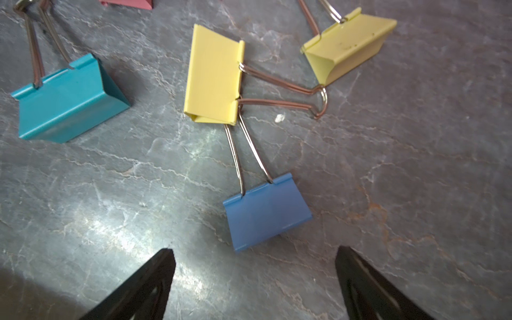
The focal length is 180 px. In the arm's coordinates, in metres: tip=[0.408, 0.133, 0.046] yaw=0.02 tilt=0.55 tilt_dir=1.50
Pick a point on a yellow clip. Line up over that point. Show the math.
Yellow clip: pixel (213, 75)
Where the gripper would land: (252, 251)
Gap right in the picture ≈ -0.026 m
Gap up in the picture ≈ 0.101 m
Picture right, in the arm's axes = (cos(yaw), sin(yaw)) = (cos(0.02), sin(0.02)) = (1.000, 0.020)
Picture up, in the arm's axes = (-sin(yaw), cos(yaw)) = (-0.020, 1.000)
Move = gap right × picture right + gap up × picture up = -0.026 × (1.000, 0.020) + 0.101 × (-0.020, 1.000) = (-0.028, 0.100) m
New position = tip + move = (0.408, 0.133) + (-0.028, 0.100) = (0.380, 0.233) m
Distance to move = √((-0.028)² + 0.100²) = 0.104 m
Already lined up (within 0.02 m)? 0.104 ≥ 0.02, so no
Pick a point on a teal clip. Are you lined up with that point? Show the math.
Teal clip: pixel (68, 103)
Where the gripper would land: (252, 251)
Gap right in the picture ≈ -0.109 m
Gap up in the picture ≈ 0.081 m
Picture right, in the arm's axes = (cos(yaw), sin(yaw)) = (cos(0.02), sin(0.02)) = (1.000, 0.020)
Picture up, in the arm's axes = (-sin(yaw), cos(yaw)) = (-0.020, 1.000)
Move = gap right × picture right + gap up × picture up = -0.109 × (1.000, 0.020) + 0.081 × (-0.020, 1.000) = (-0.111, 0.079) m
New position = tip + move = (0.408, 0.133) + (-0.111, 0.079) = (0.297, 0.212) m
Distance to move = √((-0.111)² + 0.079²) = 0.136 m
Lined up (within 0.02 m)? 0.136 ≥ 0.02, so no
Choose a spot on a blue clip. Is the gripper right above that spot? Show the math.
Blue clip: pixel (267, 212)
Where the gripper would land: (252, 251)
Gap right in the picture ≈ 0.009 m
Gap up in the picture ≈ 0.020 m
Picture right, in the arm's axes = (cos(yaw), sin(yaw)) = (cos(0.02), sin(0.02)) = (1.000, 0.020)
Picture up, in the arm's axes = (-sin(yaw), cos(yaw)) = (-0.020, 1.000)
Move = gap right × picture right + gap up × picture up = 0.009 × (1.000, 0.020) + 0.020 × (-0.020, 1.000) = (0.009, 0.020) m
New position = tip + move = (0.408, 0.133) + (0.009, 0.020) = (0.417, 0.153) m
Distance to move = √(0.009² + 0.020²) = 0.022 m
Lined up (within 0.02 m)? 0.022 ≥ 0.02, so no
